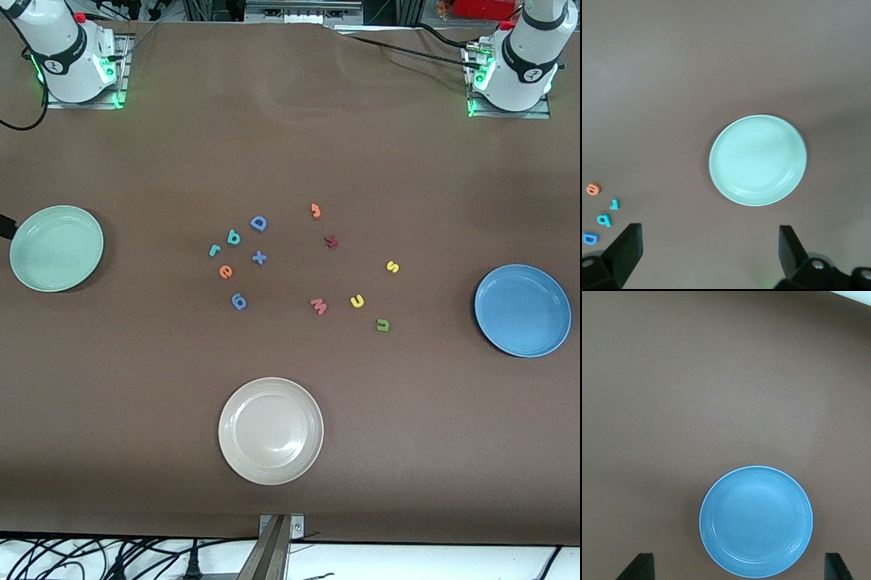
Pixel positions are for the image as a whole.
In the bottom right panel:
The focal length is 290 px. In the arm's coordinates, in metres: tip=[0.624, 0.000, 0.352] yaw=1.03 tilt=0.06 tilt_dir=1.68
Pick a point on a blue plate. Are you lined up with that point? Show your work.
Blue plate: pixel (756, 522)
Where the gripper would land: (742, 475)
Offset right in the image ≈ 0.022 m
Offset up in the image ≈ -0.086 m
Image right, in the arm's axes = (cos(yaw), sin(yaw)) = (cos(1.03), sin(1.03)) = (0.515, 0.857)
Image up, in the arm's axes = (-sin(yaw), cos(yaw)) = (-0.857, 0.515)
Move = offset right · image right + offset up · image up = 0.022 · (0.515, 0.857) + (-0.086) · (-0.857, 0.515) = (0.085, -0.025) m
Goal = tip + move = (0.624, 0.000) + (0.085, -0.025) = (0.709, -0.025) m
Length of the move = √(0.085² + (-0.025)²) = 0.089 m
Lined up (within 0.02 m)? 0.089 ≥ 0.02, so no
